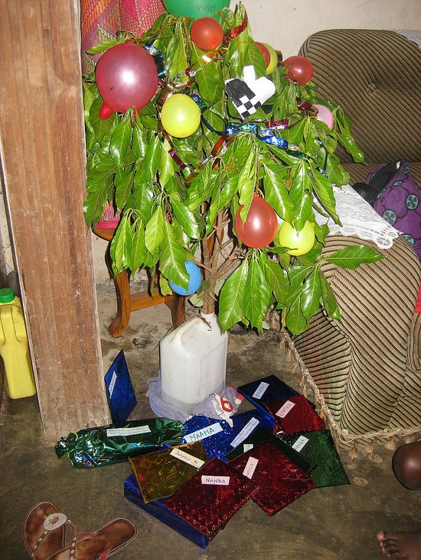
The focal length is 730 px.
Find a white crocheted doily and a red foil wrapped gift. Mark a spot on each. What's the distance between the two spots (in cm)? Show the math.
White crocheted doily: at (358, 218), depth: about 205.6 cm
Red foil wrapped gift: at (212, 497), depth: about 202.9 cm
Gap across the image: about 87.6 cm
Depth gap = 205.6 - 202.9 = 2.7 cm
Total distance = sqrt(gap across the image^2 + depth gap^2) = sqrt(87.6^2 + 2.7^2) = 87.6 cm
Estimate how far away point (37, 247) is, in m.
1.929
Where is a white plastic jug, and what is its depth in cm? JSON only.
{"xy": [193, 362], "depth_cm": 215.2}
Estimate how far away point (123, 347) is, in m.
2.611
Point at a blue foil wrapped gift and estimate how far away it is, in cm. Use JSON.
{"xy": [267, 393], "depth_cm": 237.0}
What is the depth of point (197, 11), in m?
1.818
